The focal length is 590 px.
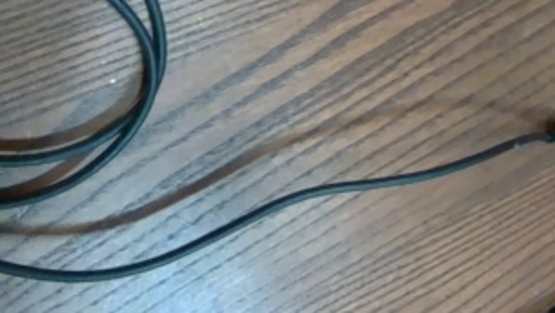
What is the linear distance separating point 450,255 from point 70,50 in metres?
0.197

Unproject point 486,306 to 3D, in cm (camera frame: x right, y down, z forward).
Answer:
(10.8, 7.7, 30.9)

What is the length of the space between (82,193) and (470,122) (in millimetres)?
167

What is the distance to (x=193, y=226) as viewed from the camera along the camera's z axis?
23.0cm

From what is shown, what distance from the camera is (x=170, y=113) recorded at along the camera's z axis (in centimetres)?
21.1

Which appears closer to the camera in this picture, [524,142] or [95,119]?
[95,119]

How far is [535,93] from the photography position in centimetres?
27.3

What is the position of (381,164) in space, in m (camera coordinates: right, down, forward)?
(0.044, 0.003, 0.254)

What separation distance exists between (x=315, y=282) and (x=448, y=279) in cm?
7.3

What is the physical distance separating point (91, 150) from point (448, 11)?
15.0cm

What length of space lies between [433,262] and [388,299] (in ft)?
0.091

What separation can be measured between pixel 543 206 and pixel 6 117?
0.822ft

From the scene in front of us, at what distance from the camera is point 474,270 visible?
0.296m

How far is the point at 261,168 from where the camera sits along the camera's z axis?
232mm

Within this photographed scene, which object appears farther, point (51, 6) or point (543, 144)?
point (543, 144)

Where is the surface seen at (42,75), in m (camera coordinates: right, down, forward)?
(-0.077, -0.027, 0.191)

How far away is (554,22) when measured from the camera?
263 millimetres

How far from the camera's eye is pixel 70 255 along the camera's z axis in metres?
0.215

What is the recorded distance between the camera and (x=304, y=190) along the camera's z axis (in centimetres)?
24.3

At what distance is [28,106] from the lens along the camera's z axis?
0.192 m

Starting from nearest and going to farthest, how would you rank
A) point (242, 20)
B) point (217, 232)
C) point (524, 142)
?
1. point (242, 20)
2. point (217, 232)
3. point (524, 142)

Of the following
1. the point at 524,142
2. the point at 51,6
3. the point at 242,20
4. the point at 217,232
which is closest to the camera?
the point at 51,6

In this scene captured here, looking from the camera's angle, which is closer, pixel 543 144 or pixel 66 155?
pixel 66 155
